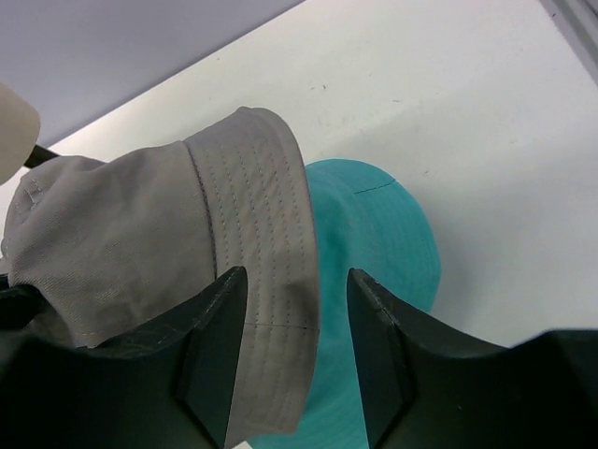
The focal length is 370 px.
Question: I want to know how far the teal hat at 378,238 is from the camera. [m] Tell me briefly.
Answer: Depth: 0.25 metres.

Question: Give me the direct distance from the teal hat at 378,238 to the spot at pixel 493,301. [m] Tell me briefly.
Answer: Roughly 0.17 metres.

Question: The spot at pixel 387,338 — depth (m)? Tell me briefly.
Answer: The spot at pixel 387,338 sits about 0.08 metres away.

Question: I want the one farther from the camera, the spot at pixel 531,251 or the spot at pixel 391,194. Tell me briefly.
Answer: The spot at pixel 531,251 is the more distant one.

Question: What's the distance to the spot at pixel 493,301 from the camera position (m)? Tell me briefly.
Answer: Its depth is about 0.34 metres.

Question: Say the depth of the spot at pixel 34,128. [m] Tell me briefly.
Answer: Maybe 0.37 metres.

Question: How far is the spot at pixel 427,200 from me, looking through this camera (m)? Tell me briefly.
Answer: That's 0.39 metres.

